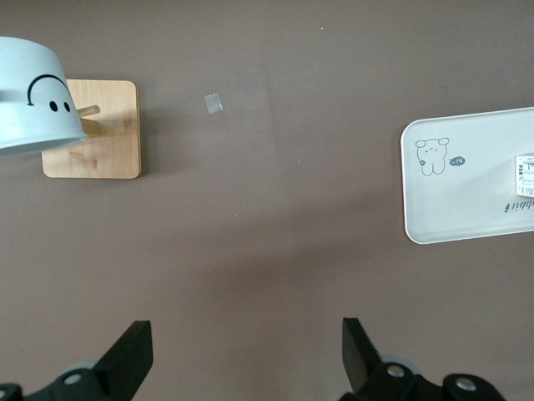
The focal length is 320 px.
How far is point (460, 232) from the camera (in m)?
0.584
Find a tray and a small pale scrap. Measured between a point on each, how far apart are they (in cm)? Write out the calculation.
Tray: pixel (459, 159), depth: about 56.5 cm
Small pale scrap: pixel (214, 104), depth: about 54.4 cm
Difference across the image: about 43.7 cm
Depth difference = 56.5 - 54.4 = 2.1 cm
Distance = sqrt(difference across the image^2 + depth difference^2) = sqrt(43.7^2 + 2.1^2) = 43.8 cm
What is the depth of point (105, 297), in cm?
59.4
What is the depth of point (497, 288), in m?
0.608
